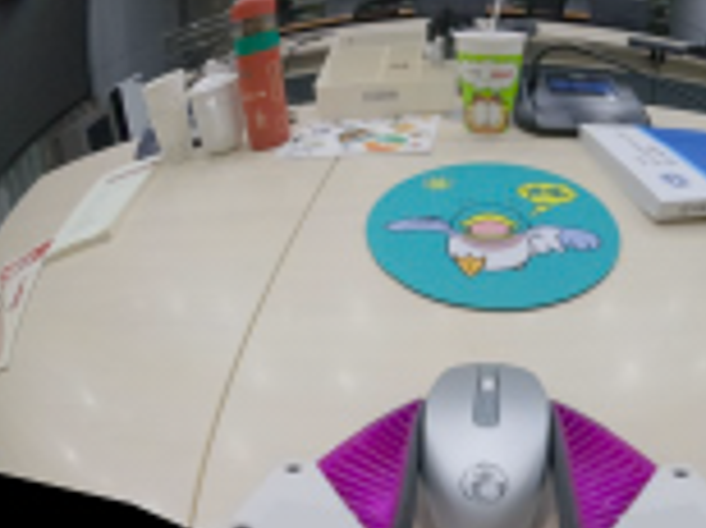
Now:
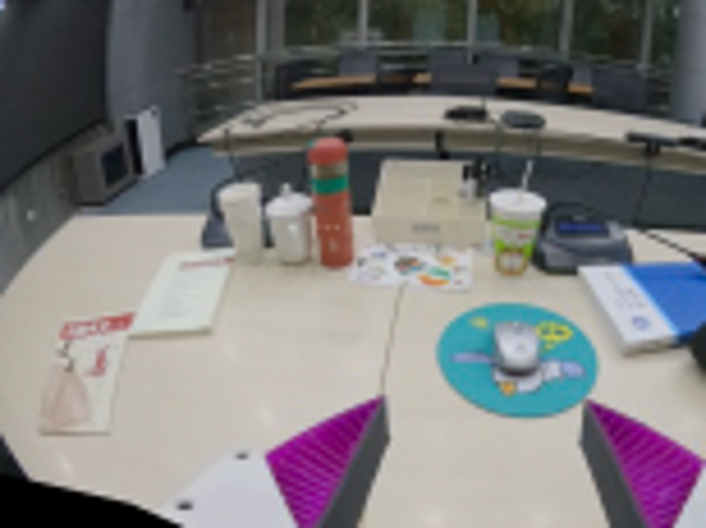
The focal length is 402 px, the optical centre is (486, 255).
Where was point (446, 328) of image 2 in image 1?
[388, 192]
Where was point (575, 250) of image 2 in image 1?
[574, 109]
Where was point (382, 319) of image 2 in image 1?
[303, 190]
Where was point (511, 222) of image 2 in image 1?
[481, 56]
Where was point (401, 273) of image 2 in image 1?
[343, 143]
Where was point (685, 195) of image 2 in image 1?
hidden
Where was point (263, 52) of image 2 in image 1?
hidden
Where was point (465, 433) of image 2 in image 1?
[390, 337]
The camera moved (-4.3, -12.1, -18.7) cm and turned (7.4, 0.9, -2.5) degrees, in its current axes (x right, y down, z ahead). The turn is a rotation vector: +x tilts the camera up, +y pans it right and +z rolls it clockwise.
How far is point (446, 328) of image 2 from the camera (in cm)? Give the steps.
Match in image 1: (388, 192)
Lens distortion: small
Corrected for the turn = (388, 192) rotated by (-7.4, -0.9, 2.5) degrees = (384, 240)
Parallax in y = 240 - 328 = -88 px
Pixels from centre = 240 - 255 = -15 px
Depth = (focal length × move down - pixels from centre × move ahead) / parallax = (402 × (-12.1) - (-15) × (-18.7)) / (-88) = (-4864.2 - 280.5) / (-88) = -5144.7 / (-88) = 58.5 cm
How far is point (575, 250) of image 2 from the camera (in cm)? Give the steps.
Match in image 1: (574, 109)
Lens distortion: too large to triangulate
Estimated depth ≈ 74.2 cm
